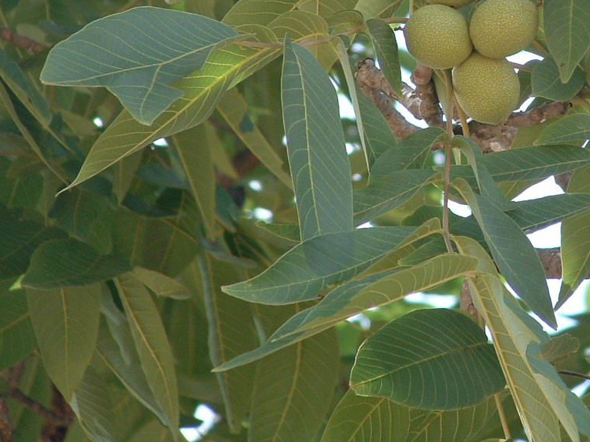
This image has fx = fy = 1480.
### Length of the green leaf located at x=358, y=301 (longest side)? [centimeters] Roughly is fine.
I'd say 15 cm.

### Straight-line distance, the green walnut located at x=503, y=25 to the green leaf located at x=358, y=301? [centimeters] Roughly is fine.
My estimate is 24 cm.

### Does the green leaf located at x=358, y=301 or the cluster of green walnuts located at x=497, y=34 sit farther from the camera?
The cluster of green walnuts, it's more distant.

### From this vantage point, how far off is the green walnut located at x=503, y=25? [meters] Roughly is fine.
0.97 m from the camera.

